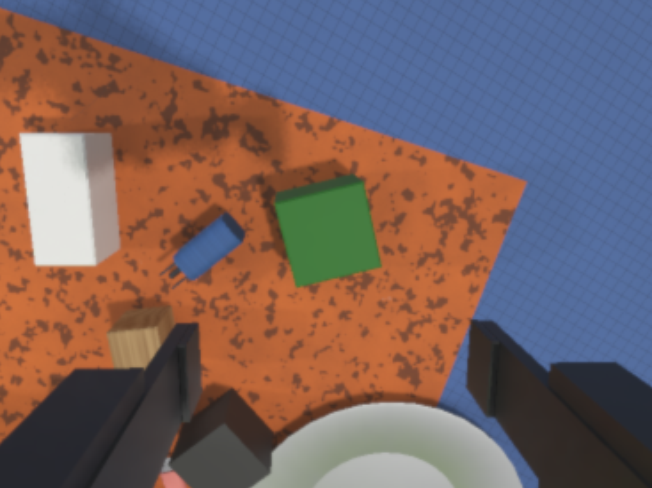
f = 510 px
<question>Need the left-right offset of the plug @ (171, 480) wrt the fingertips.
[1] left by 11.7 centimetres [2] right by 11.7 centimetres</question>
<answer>1</answer>
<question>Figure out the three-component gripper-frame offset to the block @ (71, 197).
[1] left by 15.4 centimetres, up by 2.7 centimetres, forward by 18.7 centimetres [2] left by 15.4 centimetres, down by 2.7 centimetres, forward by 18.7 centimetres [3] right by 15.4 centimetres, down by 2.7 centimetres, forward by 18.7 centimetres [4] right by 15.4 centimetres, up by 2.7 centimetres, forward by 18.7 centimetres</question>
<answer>1</answer>
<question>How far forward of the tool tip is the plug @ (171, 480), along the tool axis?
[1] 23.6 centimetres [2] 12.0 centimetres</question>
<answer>1</answer>
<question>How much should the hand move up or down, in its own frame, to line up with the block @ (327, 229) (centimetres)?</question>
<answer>up by 0.6 centimetres</answer>
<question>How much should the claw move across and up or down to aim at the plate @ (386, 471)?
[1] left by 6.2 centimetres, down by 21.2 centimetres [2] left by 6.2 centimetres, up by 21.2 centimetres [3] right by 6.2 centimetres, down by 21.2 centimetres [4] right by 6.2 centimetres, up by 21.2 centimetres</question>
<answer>3</answer>
